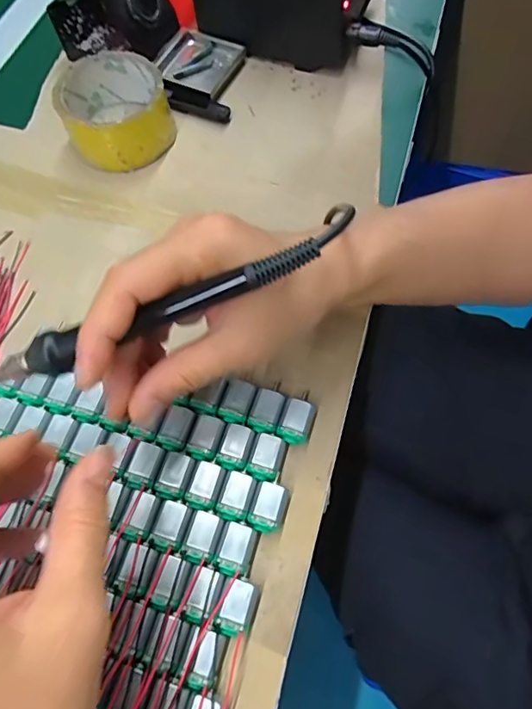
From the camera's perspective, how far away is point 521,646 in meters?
0.35

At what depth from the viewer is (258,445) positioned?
0.965 feet

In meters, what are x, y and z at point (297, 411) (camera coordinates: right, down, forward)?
(0.020, 0.036, 0.304)

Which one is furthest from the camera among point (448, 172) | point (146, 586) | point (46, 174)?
point (448, 172)

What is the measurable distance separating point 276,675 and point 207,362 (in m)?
0.17

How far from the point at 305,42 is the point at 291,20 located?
22mm

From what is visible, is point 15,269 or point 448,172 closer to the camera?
point 15,269

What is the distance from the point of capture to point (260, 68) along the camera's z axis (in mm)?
441

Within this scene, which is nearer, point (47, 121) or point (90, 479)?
point (90, 479)

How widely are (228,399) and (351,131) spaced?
0.26 meters

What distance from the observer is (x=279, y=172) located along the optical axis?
39.2cm

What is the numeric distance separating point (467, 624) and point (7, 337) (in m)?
0.41

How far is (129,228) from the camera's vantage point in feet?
1.22

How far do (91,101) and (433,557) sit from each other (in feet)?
1.60

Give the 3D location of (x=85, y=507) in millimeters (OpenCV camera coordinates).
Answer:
(-72, 61, 195)

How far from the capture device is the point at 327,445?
31.2 cm

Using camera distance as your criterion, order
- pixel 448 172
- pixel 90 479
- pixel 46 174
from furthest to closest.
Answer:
pixel 448 172
pixel 46 174
pixel 90 479

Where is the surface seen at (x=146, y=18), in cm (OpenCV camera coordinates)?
(-10.1, -28.6, 40.2)

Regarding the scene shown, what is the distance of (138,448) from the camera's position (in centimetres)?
29.4

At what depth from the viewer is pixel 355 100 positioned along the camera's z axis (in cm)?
41.4

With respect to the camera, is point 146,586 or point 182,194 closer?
point 146,586

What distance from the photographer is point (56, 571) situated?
0.18 meters
